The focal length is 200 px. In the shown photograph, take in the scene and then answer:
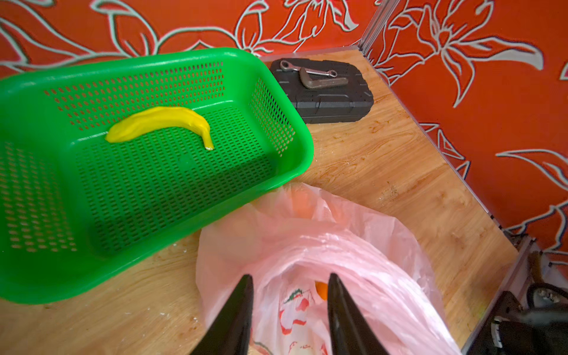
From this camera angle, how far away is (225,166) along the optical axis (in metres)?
0.367

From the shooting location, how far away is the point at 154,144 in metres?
0.347

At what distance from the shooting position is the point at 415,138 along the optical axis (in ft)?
1.877

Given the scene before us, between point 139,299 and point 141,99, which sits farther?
point 141,99

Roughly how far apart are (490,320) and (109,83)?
773 millimetres

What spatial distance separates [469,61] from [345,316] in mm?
721

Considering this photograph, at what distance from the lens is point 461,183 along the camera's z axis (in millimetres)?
547

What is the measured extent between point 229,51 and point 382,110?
17.50 inches

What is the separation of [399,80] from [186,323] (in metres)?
0.825

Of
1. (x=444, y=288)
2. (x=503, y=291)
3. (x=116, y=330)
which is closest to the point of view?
(x=116, y=330)

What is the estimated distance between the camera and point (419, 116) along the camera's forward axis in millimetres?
670

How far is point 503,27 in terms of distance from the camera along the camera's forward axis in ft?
1.500

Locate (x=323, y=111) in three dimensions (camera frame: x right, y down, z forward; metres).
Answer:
(0.077, -0.122, 0.437)

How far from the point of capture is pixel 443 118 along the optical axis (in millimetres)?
616

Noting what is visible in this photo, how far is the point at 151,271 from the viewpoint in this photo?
10.98 inches

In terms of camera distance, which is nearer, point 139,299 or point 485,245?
point 139,299

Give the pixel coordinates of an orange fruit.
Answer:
[321,288]

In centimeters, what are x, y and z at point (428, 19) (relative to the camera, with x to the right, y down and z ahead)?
(40.1, -40.6, 56.8)
